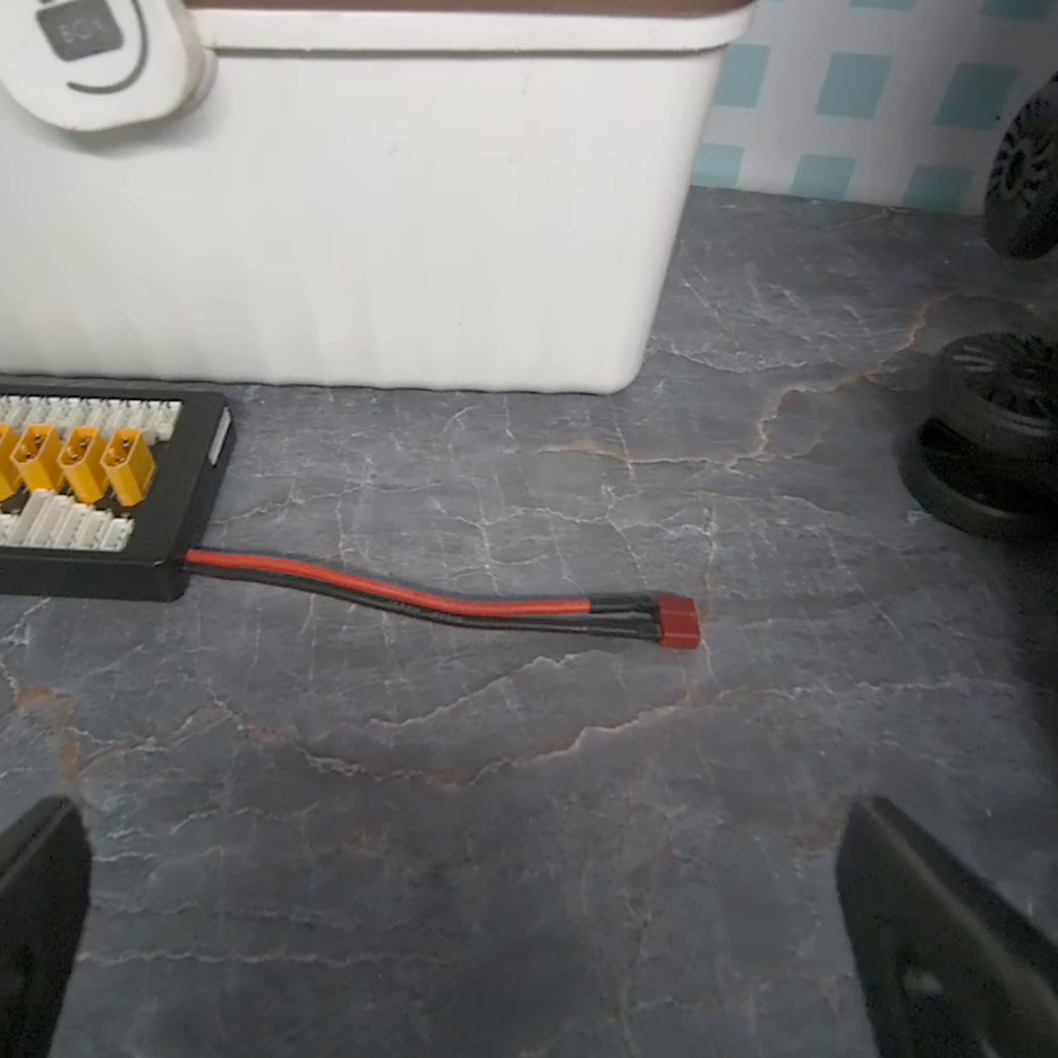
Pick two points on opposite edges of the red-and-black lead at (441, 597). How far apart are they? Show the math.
Physical size ≈ 14.9 cm
Edges: (183, 570), (700, 624)
Size in pixels = sqrt((700 - 183)^2 + (624 - 570)^2) = 520 px
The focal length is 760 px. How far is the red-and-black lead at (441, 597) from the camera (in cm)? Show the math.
Depth = focal length * physical size / size in pixels = 760 * 14.9 / 520 = 21.8 cm
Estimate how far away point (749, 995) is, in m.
0.160
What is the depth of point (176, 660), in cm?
20.7
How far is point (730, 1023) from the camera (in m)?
0.156
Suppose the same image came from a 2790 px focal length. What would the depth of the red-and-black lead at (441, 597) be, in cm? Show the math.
Depth = focal length * physical size / size in pixels = 2790 * 14.9 / 520 = 79.9 cm
